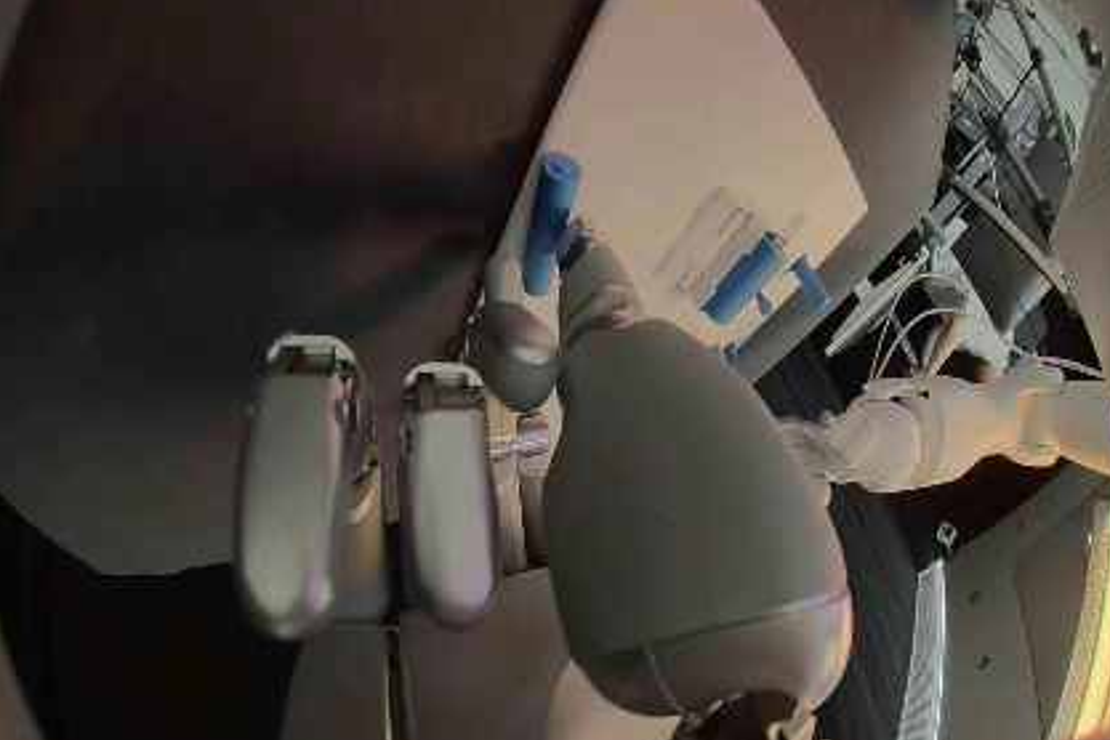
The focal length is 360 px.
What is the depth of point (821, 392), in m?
2.13
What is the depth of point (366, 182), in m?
0.10
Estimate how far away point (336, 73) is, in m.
0.07
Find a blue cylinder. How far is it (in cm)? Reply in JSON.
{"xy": [557, 177], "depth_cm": 11.0}
